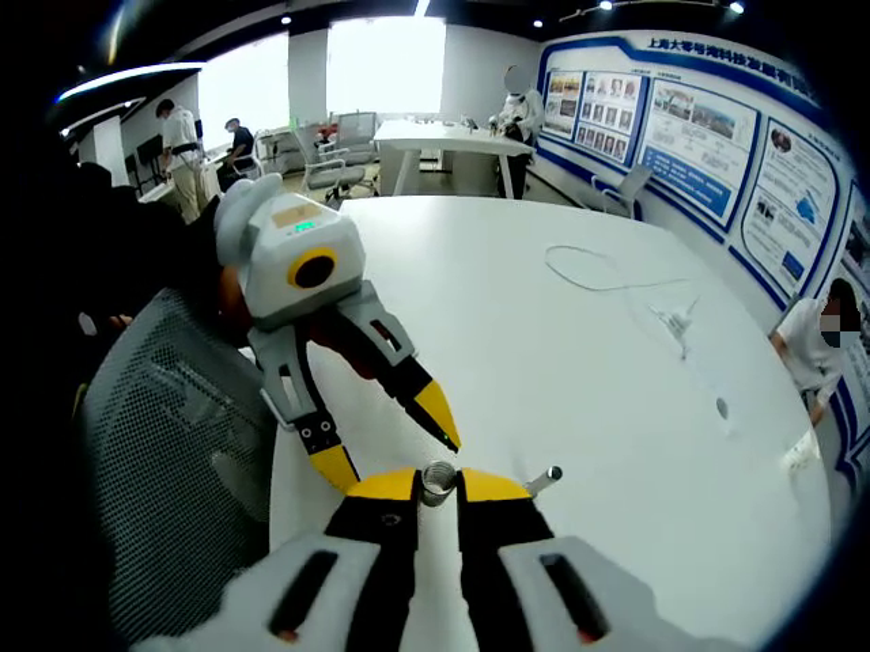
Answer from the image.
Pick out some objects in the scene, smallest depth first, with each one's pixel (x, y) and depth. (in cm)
white table: [409, 137]; 162.3 cm
gray mesh chair: [623, 200]; 195.4 cm
gray mesh chair: [331, 171]; 200.9 cm
gray mesh chair: [355, 132]; 243.2 cm
gray mesh chair: [250, 166]; 247.8 cm

